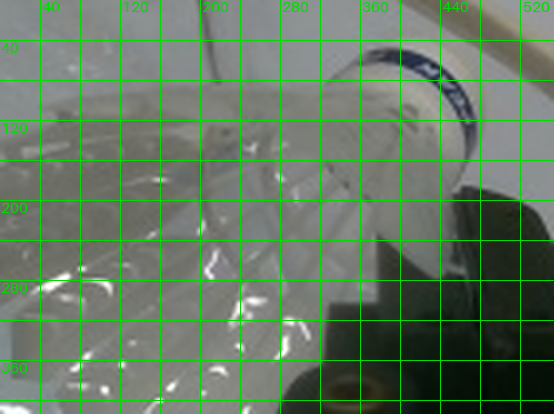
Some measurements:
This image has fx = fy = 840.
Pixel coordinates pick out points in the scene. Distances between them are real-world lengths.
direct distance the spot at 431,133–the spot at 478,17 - 0.039 m
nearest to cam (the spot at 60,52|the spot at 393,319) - the spot at 393,319
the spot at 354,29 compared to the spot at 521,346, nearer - the spot at 521,346
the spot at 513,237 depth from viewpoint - 0.104 m
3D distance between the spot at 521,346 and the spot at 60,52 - 0.324 m
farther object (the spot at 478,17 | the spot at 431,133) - the spot at 478,17
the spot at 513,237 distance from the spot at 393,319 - 0.027 m
